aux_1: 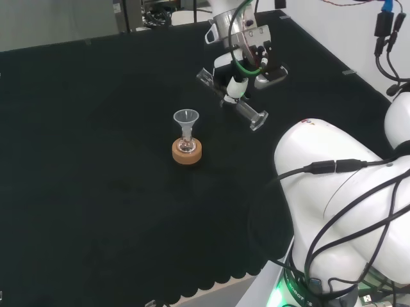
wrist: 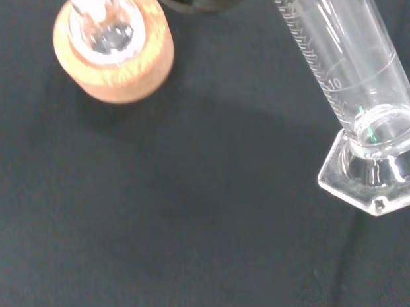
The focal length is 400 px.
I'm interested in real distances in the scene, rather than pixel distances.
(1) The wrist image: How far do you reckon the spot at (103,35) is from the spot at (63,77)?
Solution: 6.4 centimetres.
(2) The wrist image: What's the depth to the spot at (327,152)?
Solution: 27.5 centimetres.
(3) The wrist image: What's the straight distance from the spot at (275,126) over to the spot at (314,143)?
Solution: 3.0 centimetres.
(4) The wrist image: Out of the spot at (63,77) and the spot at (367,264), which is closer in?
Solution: The spot at (367,264).
